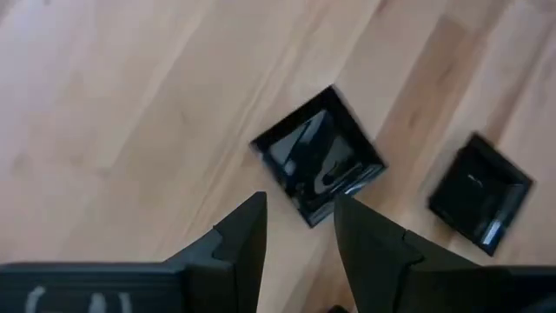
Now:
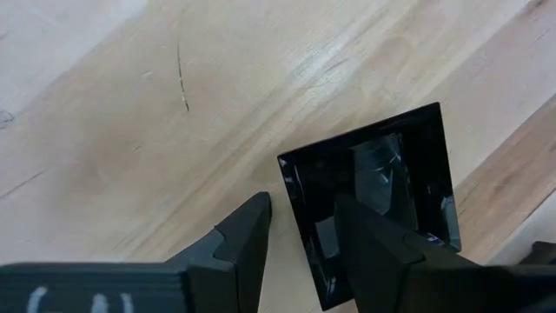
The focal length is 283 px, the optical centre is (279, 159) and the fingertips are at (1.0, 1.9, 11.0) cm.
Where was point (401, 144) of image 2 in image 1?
[329, 116]
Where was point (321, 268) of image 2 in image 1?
[305, 209]
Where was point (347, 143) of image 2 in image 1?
[292, 125]
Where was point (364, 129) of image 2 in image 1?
[298, 114]
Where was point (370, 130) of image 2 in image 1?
[304, 114]
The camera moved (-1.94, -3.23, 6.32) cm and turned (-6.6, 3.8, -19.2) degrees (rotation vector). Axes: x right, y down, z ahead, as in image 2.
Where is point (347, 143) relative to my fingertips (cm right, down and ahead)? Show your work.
Match in image 1: (292, 125)
Lens distortion: small
Without the rotation = (292, 125) rotated by (6.6, -3.8, 19.2) degrees = (290, 95)
Parallax in x = 290 − 347 = -57 px
Pixels from centre = 290 − 279 = 11 px
Depth = (focal length × move right − pixels from centre × move ahead) / parallax = (283 × (-1.94) − 11 × 6.32) / (-57) = (-549.02 − 69.52) / (-57) = -618.54 / (-57) = 10.9 cm
Right of the camera = (x − centre x) × depth / focal length = (347 − 279) × 10.9 / 283 = 2.6 cm
Down from the camera = (y − centre y) × depth / focal length = (143 − 159) × 10.9 / 283 = -0.6 cm
From the fingertips = (right, down, depth) − fingertips = (2.6, -0.6, 10.9) − (1.0, 1.9, 11.0) = (1.6, -2.5, -0.1) cm
Would the fingertips close on that exact spot? no
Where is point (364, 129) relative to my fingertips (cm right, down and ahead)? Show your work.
Match in image 1: (298, 114)
Lens distortion: small
Without the rotation = (298, 114) rotated by (6.6, -3.8, 19.2) degrees = (299, 87)
Parallax in x = 299 − 364 = -65 px
Pixels from centre = 299 − 279 = 20 px
Depth = (focal length × move right − pixels from centre × move ahead) / parallax = (283 × (-1.94) − 20 × 6.32) / (-65) = (-549.02 − 126.4) / (-65) = -675.42 / (-65) = 10.4 cm
Right of the camera = (x − centre x) × depth / focal length = (364 − 279) × 10.4 / 283 = 3.1 cm
Down from the camera = (y − centre y) × depth / focal length = (129 − 159) × 10.4 / 283 = -1.1 cm
From the fingertips = (right, down, depth) − fingertips = (3.1, -1.1, 10.4) − (1.0, 1.9, 11.0) = (2.1, -3.0, -0.6) cm
Would the fingertips close on that exact spot? no
